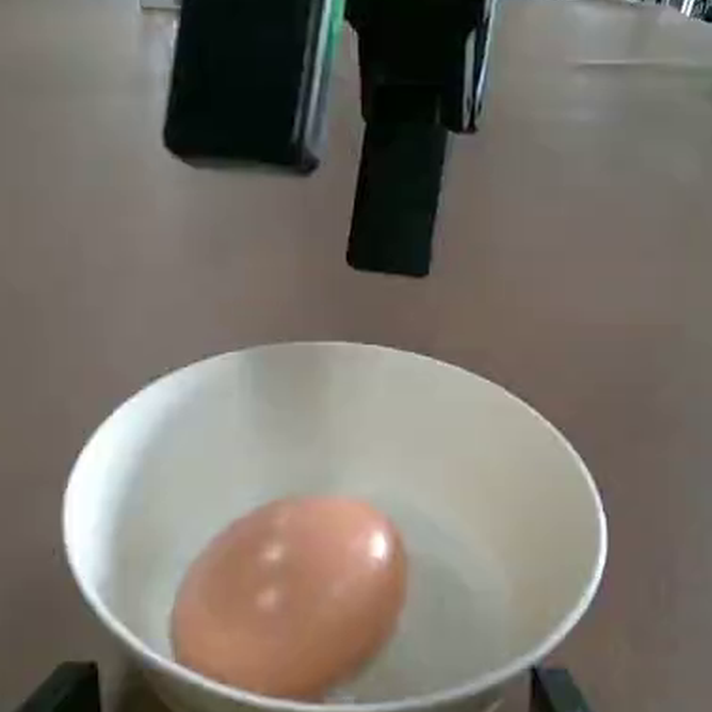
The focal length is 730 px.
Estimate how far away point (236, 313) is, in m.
0.320
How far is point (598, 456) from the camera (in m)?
0.258
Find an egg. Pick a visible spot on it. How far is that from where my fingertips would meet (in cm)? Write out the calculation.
Where the fingertips would meet: pixel (318, 675), depth ≈ 15.6 cm
Egg: pixel (292, 596), depth ≈ 16.2 cm
Ahead = object depth - fingertip depth = 16.2 - 15.6 = 0.6 cm
Right of the fingertips ≈ -0.6 cm
Down from the fingertips ≈ -1.6 cm
Total distance = sqrt(ahead^2 + right^2 + down^2) = sqrt(0.6^2 + (-0.6)^2 + (-1.6)^2) = 1.8 cm
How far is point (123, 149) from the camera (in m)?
0.482
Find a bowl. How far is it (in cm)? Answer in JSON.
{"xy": [477, 522], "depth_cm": 20.3}
